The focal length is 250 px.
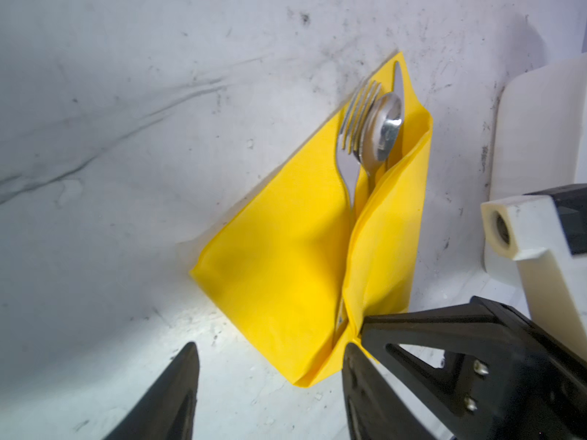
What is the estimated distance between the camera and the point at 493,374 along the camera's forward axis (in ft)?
0.469

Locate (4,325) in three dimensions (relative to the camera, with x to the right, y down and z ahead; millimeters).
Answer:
(-100, 34, 78)

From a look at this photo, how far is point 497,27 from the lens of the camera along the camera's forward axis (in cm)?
27.1

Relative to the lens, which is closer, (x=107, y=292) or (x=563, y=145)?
(x=107, y=292)

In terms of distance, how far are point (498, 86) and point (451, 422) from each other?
1.021 feet

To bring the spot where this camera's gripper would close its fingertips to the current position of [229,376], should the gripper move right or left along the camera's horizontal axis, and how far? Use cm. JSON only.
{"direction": "left", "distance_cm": 2.7}

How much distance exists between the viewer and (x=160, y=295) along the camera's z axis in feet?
0.351

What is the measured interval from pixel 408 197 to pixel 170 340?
0.547ft

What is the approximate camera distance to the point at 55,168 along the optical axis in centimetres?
8.1

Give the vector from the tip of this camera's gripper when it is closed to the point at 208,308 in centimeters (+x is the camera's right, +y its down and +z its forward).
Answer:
(-3.4, -0.8, 2.7)

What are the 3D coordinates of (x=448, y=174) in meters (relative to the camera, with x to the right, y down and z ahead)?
(0.146, -0.041, 0.247)

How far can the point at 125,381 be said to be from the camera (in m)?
0.102

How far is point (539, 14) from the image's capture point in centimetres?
33.4

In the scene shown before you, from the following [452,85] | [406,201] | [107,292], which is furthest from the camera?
[452,85]

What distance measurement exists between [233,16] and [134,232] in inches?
3.99

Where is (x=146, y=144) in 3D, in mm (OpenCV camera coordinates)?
(-60, -29, 97)

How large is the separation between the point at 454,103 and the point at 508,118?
89 millimetres

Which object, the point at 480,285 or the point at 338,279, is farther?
the point at 480,285

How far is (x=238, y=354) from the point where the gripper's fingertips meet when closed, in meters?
0.049

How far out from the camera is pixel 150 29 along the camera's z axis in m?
0.093

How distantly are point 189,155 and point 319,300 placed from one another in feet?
0.368

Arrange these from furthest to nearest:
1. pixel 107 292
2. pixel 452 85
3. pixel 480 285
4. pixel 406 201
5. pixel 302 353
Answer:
1. pixel 480 285
2. pixel 452 85
3. pixel 406 201
4. pixel 302 353
5. pixel 107 292

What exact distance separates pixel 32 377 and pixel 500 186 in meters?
0.389

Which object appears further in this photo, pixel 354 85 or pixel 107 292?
pixel 354 85

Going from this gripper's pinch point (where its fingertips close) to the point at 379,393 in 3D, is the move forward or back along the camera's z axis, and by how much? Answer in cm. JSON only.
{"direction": "back", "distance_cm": 2.3}

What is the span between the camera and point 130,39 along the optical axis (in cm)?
9.0

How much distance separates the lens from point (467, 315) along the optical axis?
171mm
